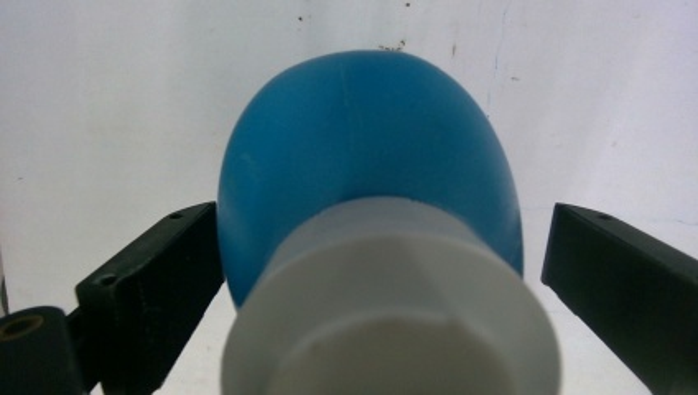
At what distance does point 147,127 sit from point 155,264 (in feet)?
0.557

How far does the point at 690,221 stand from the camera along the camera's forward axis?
8.68 inches

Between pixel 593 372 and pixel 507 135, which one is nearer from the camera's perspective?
pixel 507 135

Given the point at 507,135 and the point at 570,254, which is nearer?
the point at 570,254

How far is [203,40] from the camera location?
0.199 meters

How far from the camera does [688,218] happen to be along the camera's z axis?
0.220m

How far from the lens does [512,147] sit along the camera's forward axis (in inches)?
8.32

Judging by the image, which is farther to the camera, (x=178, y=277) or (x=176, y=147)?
(x=176, y=147)

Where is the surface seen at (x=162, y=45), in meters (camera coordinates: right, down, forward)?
(-0.105, -0.085, 0.200)

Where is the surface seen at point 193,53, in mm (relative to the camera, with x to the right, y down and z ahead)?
(-87, -81, 201)

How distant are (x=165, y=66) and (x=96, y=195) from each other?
9.3 centimetres

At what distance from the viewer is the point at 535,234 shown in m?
0.225

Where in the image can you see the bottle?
(371, 155)

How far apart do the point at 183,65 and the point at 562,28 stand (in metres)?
0.211

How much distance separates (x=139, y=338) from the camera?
0.067 meters

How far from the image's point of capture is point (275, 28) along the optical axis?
197 mm

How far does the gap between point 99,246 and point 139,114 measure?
9.2cm

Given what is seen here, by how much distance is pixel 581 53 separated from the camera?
197 millimetres
